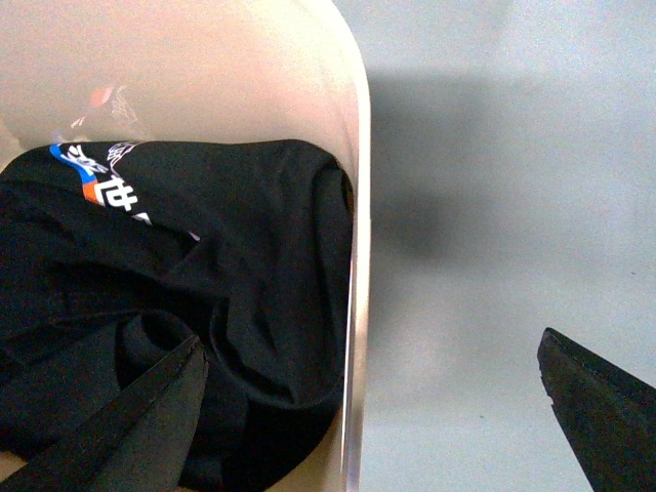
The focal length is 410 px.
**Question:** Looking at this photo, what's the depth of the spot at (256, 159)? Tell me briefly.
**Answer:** Maybe 268 mm.

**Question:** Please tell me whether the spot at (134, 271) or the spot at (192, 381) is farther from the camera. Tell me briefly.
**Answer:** The spot at (134, 271) is deeper.

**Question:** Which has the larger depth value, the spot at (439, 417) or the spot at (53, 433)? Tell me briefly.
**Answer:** The spot at (439, 417), I'd say.

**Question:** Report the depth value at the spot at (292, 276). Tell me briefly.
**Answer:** 245 mm.

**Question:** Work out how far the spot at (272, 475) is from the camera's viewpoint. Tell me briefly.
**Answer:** Approximately 279 mm.

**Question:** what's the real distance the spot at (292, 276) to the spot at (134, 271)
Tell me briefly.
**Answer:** Estimated: 128 mm.

